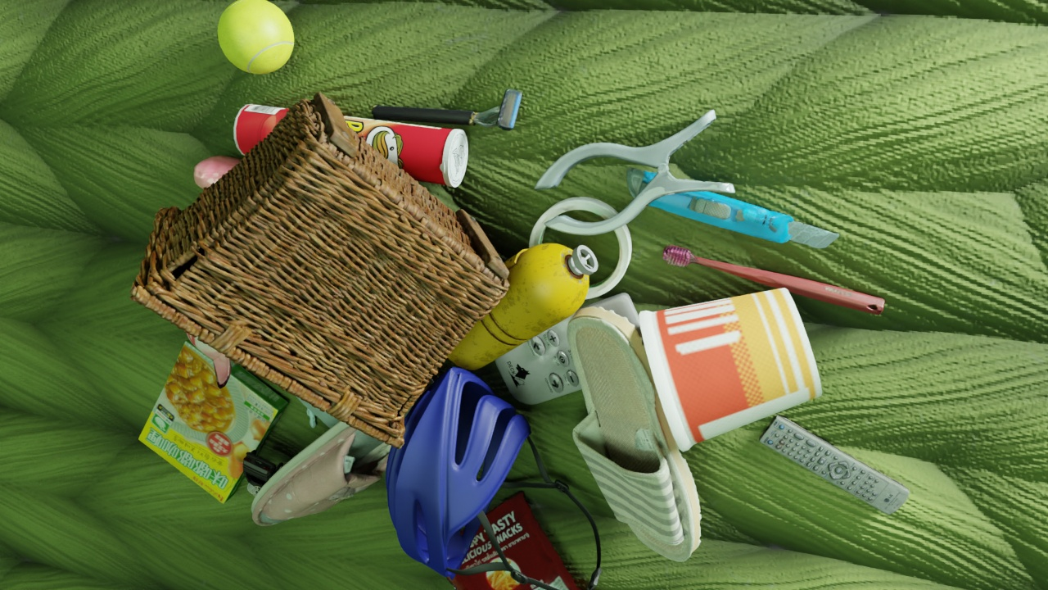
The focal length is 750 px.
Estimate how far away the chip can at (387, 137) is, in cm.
69.8
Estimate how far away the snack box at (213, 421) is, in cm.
87.4
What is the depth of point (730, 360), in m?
0.58
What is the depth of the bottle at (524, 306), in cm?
67.5
